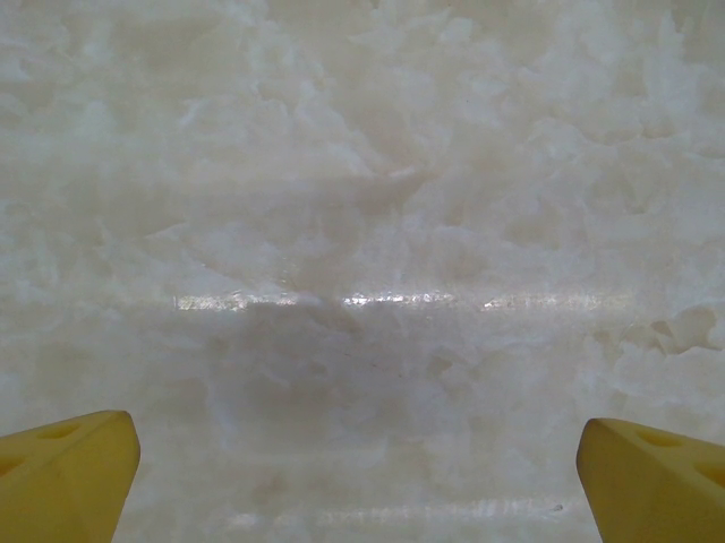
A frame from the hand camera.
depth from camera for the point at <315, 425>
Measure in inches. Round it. 10 inches
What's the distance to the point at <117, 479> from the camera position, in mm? 88 millimetres
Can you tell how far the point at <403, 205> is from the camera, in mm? 246 millimetres
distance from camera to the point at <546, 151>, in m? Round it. 0.25 metres
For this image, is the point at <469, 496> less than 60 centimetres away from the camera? yes
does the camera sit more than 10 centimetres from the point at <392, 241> yes
